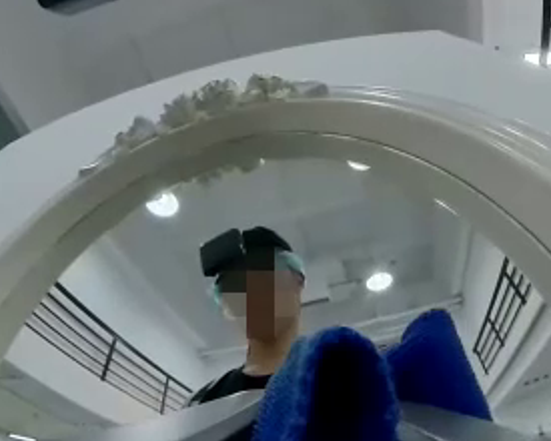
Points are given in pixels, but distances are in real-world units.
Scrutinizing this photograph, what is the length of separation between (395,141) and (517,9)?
440.8 cm

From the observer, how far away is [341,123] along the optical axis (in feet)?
0.867

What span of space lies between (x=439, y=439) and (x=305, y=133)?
0.916 feet

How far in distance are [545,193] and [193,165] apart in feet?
1.132

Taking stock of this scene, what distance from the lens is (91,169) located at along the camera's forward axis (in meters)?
0.335

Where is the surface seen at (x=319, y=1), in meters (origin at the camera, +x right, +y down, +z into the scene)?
(0.484, -2.679, 3.242)

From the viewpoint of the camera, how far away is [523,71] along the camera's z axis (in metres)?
0.332

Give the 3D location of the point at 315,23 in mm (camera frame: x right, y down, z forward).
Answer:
(457, -2474, 3421)

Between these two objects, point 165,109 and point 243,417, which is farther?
point 165,109

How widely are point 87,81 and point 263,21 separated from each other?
8.087 feet

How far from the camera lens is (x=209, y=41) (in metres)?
3.526

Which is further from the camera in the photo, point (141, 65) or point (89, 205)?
point (141, 65)

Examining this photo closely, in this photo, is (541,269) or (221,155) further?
(221,155)

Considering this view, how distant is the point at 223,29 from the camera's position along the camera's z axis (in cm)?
344.2

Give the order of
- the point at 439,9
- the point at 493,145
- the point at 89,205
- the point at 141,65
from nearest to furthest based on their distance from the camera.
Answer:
the point at 493,145 < the point at 89,205 < the point at 439,9 < the point at 141,65

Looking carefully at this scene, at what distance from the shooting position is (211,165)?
368 millimetres

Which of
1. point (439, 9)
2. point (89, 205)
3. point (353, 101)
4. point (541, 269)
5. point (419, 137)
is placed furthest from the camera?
point (439, 9)

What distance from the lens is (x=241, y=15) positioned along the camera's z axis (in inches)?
131.62

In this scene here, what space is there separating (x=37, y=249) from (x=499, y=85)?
566 mm

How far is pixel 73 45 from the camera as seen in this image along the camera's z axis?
332.4 cm

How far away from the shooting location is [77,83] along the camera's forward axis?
3649mm

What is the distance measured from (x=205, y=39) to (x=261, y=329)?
392.1 centimetres

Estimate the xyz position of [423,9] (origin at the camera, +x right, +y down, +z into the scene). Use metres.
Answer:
(1.817, -2.730, 3.175)
